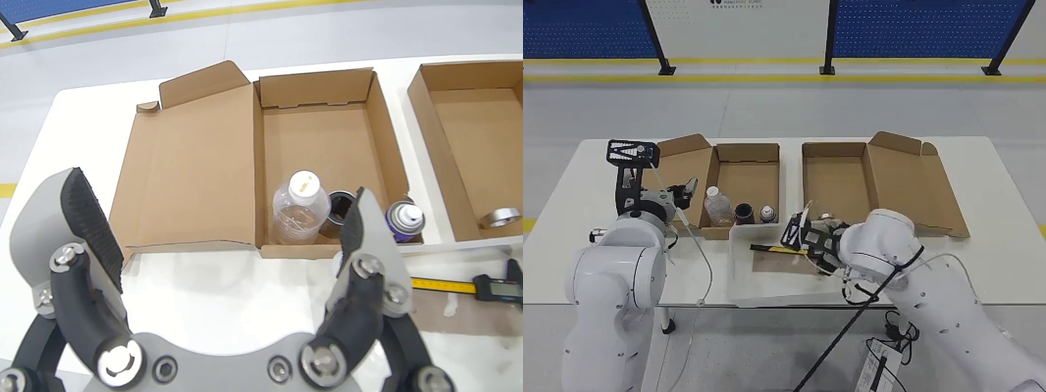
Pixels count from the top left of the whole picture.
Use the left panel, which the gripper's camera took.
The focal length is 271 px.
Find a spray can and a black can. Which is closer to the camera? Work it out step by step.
Spray can: pixel (404, 220), depth ~ 31.5 cm
Black can: pixel (339, 208), depth ~ 38.0 cm
Compare the depths: 31.5 < 38.0
Answer: spray can
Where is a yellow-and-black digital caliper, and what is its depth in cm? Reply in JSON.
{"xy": [476, 285], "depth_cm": 34.7}
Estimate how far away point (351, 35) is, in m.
1.776
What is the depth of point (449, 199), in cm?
40.0
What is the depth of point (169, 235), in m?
0.431
